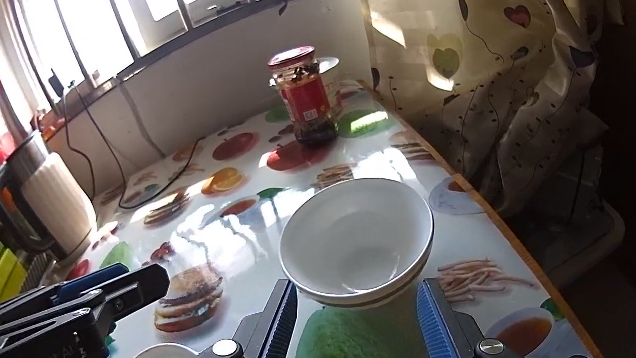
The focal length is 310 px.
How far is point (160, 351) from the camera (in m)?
0.16
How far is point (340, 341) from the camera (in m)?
0.22
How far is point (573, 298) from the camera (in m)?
0.60
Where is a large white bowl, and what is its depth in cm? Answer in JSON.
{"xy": [356, 244], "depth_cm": 25.3}
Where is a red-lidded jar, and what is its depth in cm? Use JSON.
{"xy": [297, 78], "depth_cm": 37.1}
